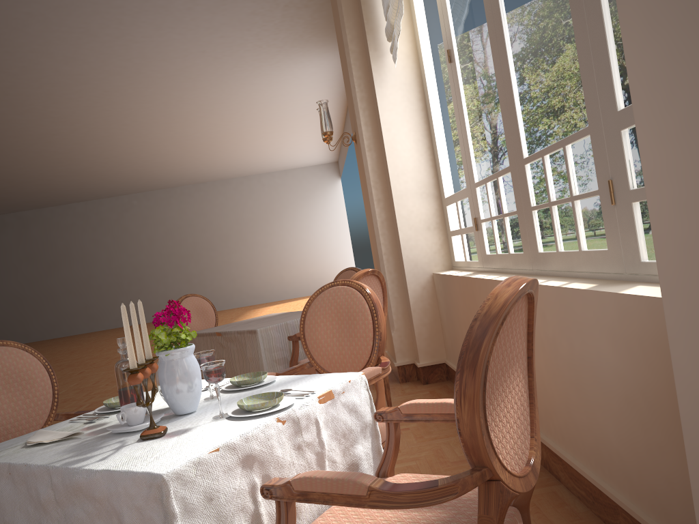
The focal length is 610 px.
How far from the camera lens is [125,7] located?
21.0 ft

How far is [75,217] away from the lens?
1858 centimetres

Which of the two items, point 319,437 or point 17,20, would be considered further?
point 17,20

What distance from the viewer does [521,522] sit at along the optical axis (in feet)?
4.19

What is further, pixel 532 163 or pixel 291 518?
pixel 532 163

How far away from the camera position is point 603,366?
183cm

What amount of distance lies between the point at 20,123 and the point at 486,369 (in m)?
10.6

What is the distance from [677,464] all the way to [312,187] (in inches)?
700

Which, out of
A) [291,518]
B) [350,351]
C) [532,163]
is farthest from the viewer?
[532,163]

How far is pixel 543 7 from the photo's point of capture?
2.21m

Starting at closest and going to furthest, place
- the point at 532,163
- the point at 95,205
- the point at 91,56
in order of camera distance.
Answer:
the point at 532,163, the point at 91,56, the point at 95,205

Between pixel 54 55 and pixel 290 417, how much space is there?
742cm

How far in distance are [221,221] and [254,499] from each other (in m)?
18.0

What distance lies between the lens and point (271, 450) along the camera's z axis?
4.50ft

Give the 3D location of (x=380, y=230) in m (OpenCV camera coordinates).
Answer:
(0.24, -0.29, 4.58)

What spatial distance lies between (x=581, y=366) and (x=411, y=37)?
313cm

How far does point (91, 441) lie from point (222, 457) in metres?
0.42

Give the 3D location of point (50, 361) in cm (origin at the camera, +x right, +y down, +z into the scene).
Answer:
(-553, 170, 1121)

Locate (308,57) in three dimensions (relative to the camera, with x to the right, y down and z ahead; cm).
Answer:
(-60, -312, 890)

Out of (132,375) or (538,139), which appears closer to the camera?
(132,375)

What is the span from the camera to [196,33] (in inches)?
291

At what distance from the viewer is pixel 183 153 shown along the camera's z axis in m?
14.1

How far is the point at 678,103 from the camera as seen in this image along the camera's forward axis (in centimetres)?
70
